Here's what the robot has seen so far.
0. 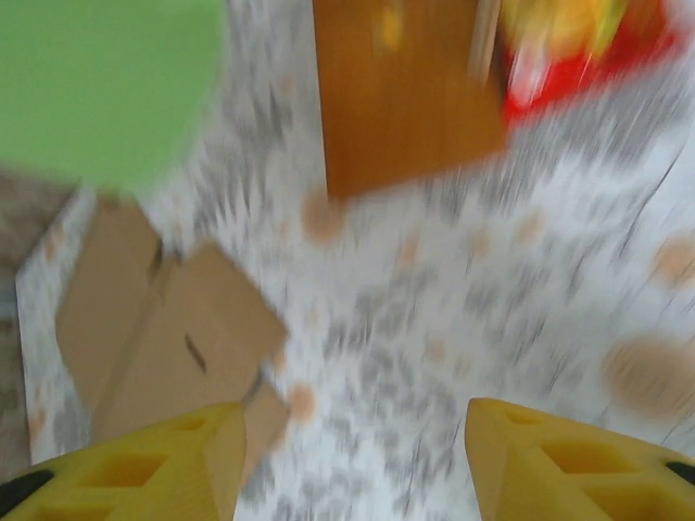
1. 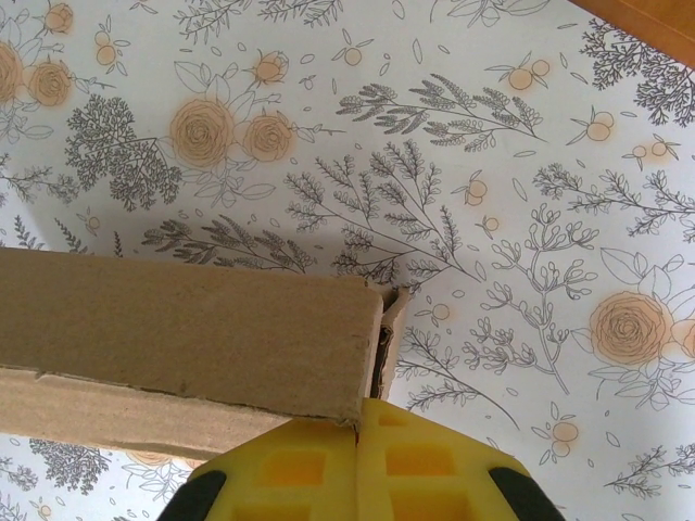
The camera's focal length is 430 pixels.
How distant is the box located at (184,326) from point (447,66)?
19.8 cm
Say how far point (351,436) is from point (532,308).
18.3 cm
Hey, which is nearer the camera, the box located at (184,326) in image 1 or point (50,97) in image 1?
The box located at (184,326) in image 1
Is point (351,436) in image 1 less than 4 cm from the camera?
No
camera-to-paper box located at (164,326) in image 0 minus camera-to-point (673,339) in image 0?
22.1 cm
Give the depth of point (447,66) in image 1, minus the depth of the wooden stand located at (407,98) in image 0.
-3.6 cm
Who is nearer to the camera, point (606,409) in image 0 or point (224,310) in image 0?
Point (606,409) in image 0
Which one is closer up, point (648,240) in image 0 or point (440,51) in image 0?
Point (648,240) in image 0
